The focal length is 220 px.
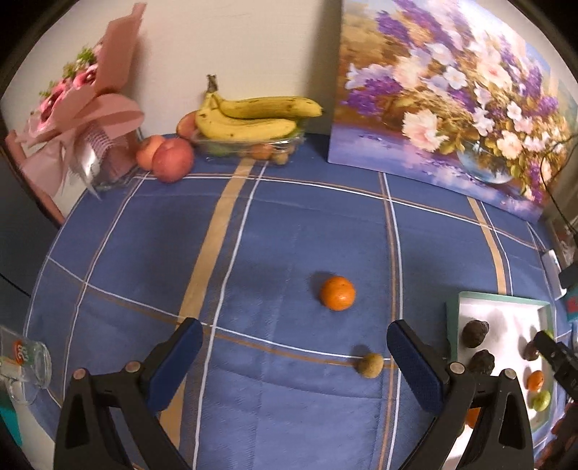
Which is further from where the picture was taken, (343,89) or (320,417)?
(343,89)

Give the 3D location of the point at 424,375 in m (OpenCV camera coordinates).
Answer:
(0.051, 0.047, 0.065)

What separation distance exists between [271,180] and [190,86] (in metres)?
0.274

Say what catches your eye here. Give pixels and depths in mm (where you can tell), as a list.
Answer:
- white tray (499, 300)
- pink bouquet (80, 119)
- orange (337, 293): 210 mm
- glass (22, 369)
- small tan fruit (370, 365): 179 mm
- flower painting (452, 90)

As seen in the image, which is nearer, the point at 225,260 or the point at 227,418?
the point at 227,418

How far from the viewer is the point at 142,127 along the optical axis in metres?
0.371

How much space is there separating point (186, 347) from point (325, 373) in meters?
0.154

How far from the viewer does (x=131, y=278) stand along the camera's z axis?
0.237 m

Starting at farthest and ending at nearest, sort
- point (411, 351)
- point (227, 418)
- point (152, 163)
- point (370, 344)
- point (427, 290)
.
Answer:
point (152, 163), point (427, 290), point (370, 344), point (227, 418), point (411, 351)

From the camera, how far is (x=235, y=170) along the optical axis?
337 mm

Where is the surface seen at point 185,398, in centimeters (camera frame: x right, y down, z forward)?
(-10.9, 14.7, 17.2)

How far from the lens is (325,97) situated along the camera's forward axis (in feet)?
1.079

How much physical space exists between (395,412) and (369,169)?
35.6 cm

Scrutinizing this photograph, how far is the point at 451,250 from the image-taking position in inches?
10.33

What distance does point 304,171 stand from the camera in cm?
33.5

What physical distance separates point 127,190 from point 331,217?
37.2 centimetres

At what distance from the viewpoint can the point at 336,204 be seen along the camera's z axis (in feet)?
0.977

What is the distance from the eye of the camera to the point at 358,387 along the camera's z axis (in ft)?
0.604
